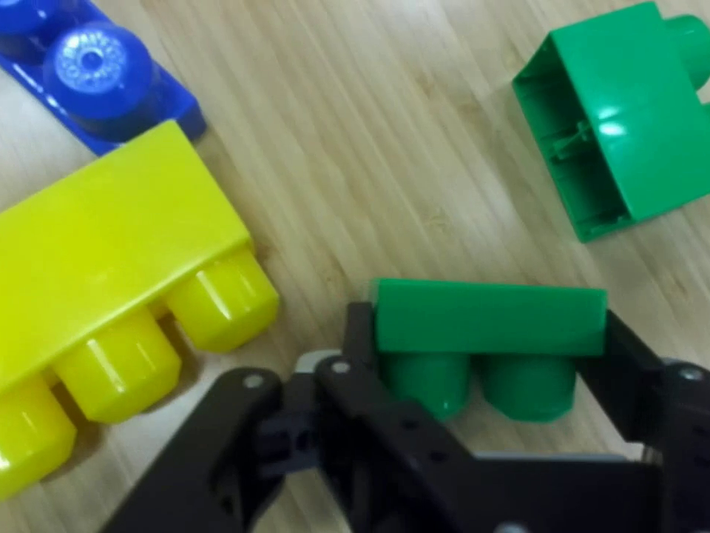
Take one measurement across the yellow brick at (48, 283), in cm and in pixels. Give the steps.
Actual size ≈ 6.0 cm
Endpoints: (7, 210), (124, 420)
Size in the image = √((124 - 7)² + (420 - 210)²) = 240 px
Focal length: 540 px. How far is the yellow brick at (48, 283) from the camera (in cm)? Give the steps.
Depth = focal length · actual size / size in the image = 540 · 6.0 / 240 = 13.5 cm
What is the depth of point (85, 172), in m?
0.137
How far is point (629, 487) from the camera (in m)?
0.090
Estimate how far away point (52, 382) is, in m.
0.142
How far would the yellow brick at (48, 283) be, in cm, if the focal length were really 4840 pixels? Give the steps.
Depth = focal length · actual size / size in the image = 4840 · 6.0 / 240 = 121.0 cm
